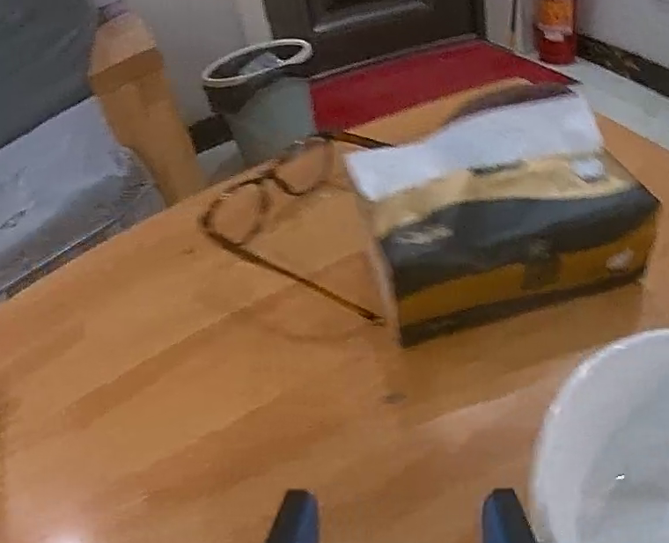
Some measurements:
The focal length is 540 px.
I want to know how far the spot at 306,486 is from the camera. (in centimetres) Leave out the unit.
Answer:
23.9
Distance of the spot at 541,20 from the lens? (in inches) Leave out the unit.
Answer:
65.8
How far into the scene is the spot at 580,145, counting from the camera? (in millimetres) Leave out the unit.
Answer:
285
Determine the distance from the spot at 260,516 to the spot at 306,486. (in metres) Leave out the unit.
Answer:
0.027
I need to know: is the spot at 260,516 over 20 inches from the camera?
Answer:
No.
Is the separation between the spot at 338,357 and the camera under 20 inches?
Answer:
Yes.
